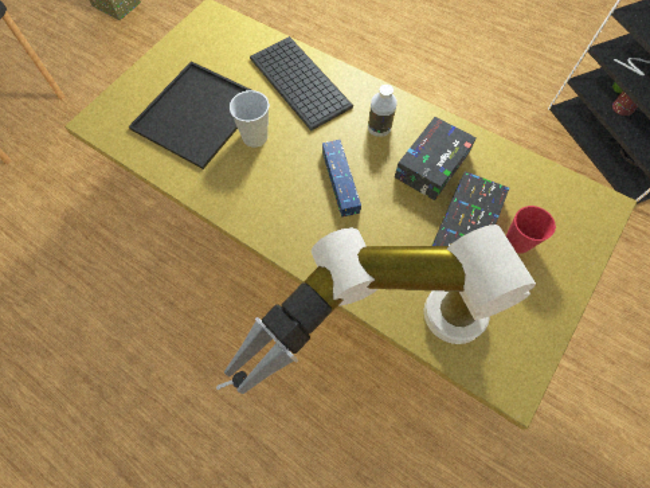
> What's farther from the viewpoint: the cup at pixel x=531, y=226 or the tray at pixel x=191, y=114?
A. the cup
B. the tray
B.
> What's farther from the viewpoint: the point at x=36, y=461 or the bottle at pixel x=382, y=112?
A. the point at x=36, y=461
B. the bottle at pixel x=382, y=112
A.
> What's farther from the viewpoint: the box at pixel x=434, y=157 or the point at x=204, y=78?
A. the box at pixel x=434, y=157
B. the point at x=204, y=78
B.
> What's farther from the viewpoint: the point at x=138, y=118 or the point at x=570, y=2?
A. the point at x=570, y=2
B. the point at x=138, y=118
A.
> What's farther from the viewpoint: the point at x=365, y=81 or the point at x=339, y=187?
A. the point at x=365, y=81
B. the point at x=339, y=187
A.
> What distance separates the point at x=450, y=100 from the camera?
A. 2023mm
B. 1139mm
A.
